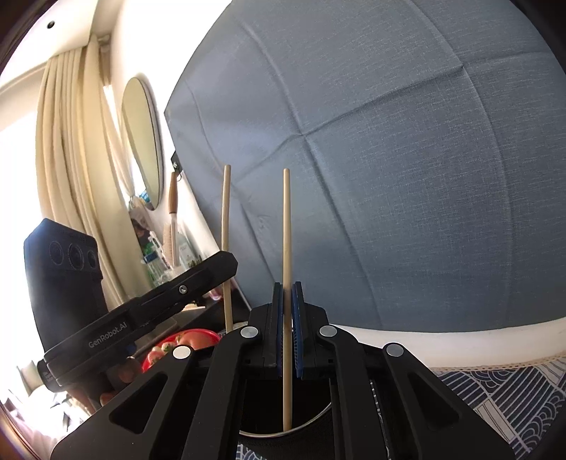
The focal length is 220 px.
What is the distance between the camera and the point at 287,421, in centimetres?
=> 8.9 centimetres
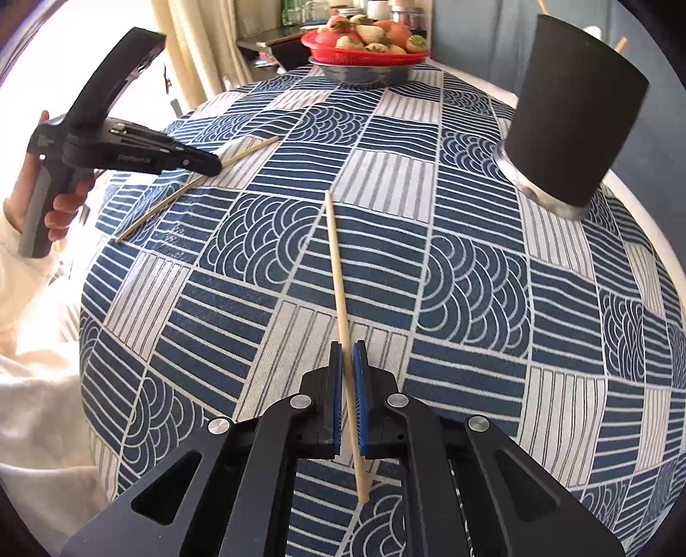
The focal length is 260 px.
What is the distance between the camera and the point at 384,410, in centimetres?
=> 7.7 centimetres
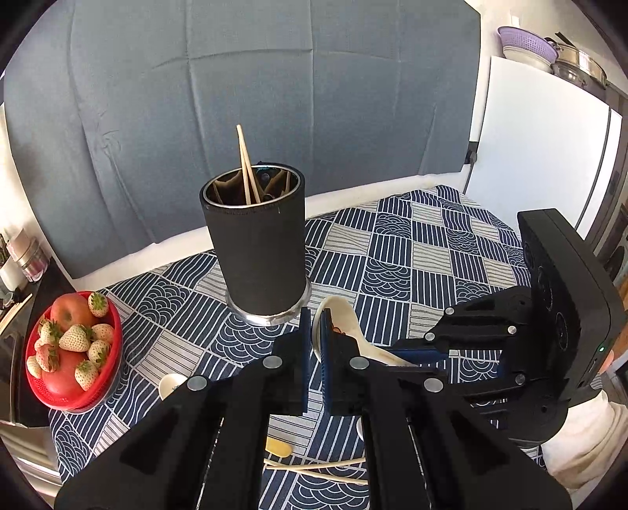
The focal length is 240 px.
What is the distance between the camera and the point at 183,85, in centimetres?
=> 25.7 centimetres
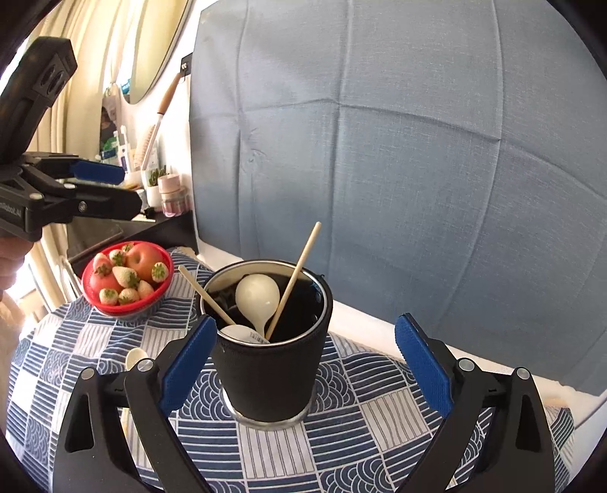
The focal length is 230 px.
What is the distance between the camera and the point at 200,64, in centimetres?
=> 35.1 centimetres
